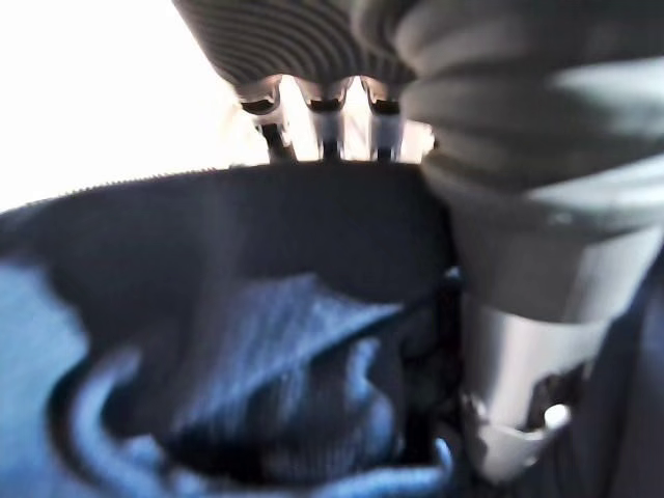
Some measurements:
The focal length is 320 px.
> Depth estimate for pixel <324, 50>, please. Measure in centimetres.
8 cm.
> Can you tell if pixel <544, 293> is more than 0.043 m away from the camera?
Yes.
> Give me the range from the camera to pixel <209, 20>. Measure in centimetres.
7 cm.
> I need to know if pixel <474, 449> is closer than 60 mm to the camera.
No.
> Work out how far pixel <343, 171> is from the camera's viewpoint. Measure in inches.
3 in.
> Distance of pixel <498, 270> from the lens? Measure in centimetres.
7 cm.
